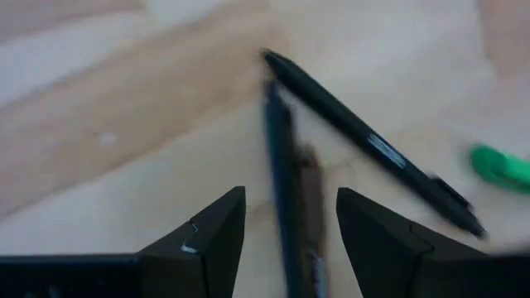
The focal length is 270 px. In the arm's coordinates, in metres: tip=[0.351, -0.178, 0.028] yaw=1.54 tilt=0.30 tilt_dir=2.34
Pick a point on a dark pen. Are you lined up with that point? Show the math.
Dark pen: at (286, 190)
Going straight down, the gripper lands at: (282, 189)
Gap right in the image: about 0.002 m
Gap up in the image: about 0.000 m
Image right, in the arm's axes = (cos(yaw), sin(yaw)) = (cos(1.54), sin(1.54)) = (0.031, 1.000)
Image up, in the arm's axes = (-sin(yaw), cos(yaw)) = (-1.000, 0.031)
Move = gap right * image right + gap up * image up = 0.002 * (0.031, 1.000) + 0.000 * (-1.000, 0.031) = (0.000, 0.002) m
Goal = tip + move = (0.351, -0.178) + (0.000, 0.002) = (0.351, -0.176) m
Length of the move = sqrt(0.000^2 + 0.002^2) = 0.002 m
Lined up (within 0.02 m)? 0.002 < 0.02, so yes
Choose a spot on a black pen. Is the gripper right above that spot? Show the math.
Black pen: at (364, 141)
Going straight down, the gripper lands at: (282, 189)
Gap right in the image: about 0.038 m
Gap up in the image: about 0.022 m
Image right, in the arm's axes = (cos(yaw), sin(yaw)) = (cos(1.54), sin(1.54)) = (0.031, 1.000)
Image up, in the arm's axes = (-sin(yaw), cos(yaw)) = (-1.000, 0.031)
Move = gap right * image right + gap up * image up = 0.038 * (0.031, 1.000) + 0.022 * (-1.000, 0.031) = (-0.021, 0.039) m
Goal = tip + move = (0.351, -0.178) + (-0.021, 0.039) = (0.330, -0.139) m
Length of the move = sqrt((-0.021)^2 + 0.039^2) = 0.044 m
Lined up (within 0.02 m)? 0.044 >= 0.02, so no
